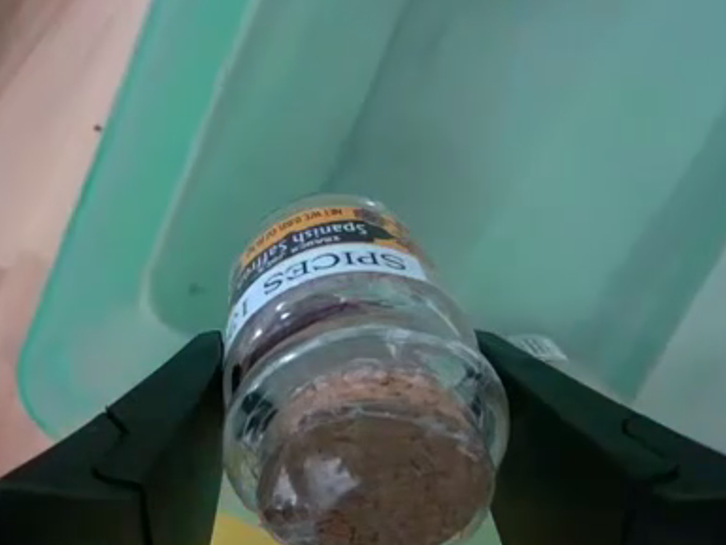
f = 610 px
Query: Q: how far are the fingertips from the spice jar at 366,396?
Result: The fingertips are 3.9 centimeters from the spice jar at 366,396.
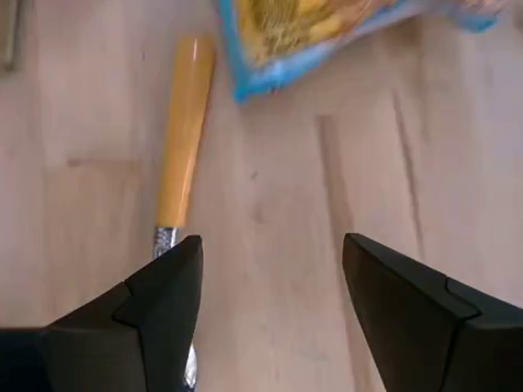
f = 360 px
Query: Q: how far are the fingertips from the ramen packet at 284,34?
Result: The fingertips are 8.3 centimeters from the ramen packet at 284,34.
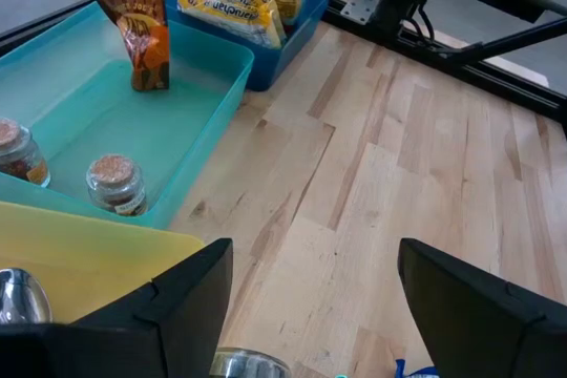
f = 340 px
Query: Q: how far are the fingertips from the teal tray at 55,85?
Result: The fingertips are 38.9 centimeters from the teal tray at 55,85.
